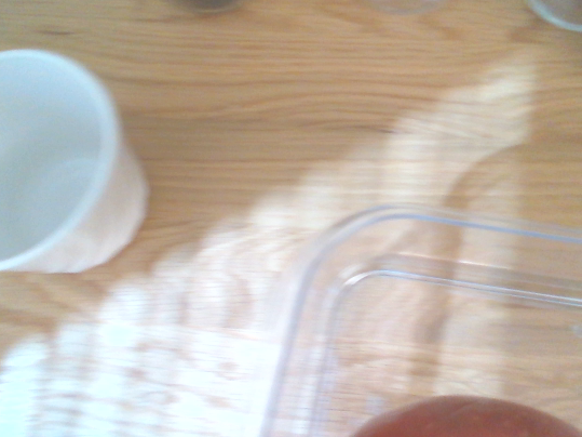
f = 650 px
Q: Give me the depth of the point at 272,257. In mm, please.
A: 378 millimeters
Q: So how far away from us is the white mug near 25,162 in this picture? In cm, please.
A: 36.8 centimeters
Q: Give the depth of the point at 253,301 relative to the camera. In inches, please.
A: 14.7 inches
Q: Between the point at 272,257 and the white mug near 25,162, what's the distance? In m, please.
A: 0.149 meters
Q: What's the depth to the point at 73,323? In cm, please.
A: 37.4 centimeters
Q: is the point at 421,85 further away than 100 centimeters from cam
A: no
